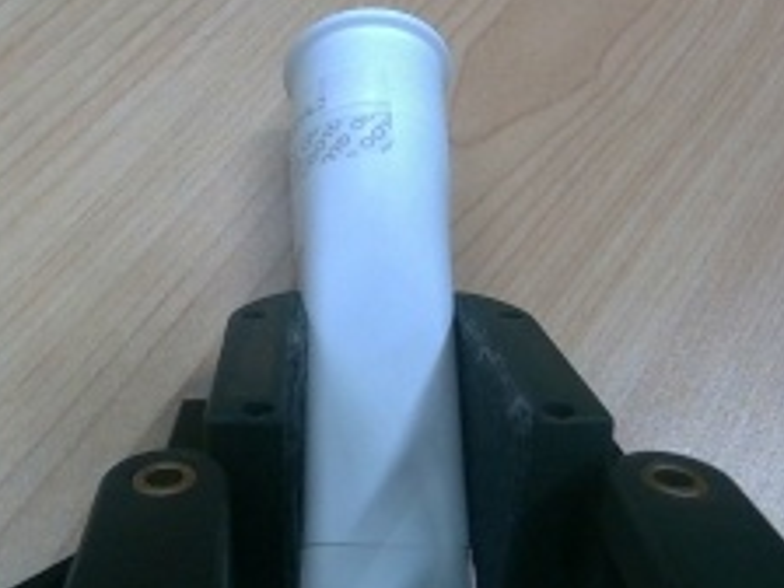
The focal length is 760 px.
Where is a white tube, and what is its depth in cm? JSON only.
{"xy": [383, 554], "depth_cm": 8.3}
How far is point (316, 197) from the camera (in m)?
0.097
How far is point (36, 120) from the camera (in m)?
0.136
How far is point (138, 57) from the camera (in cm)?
14.3
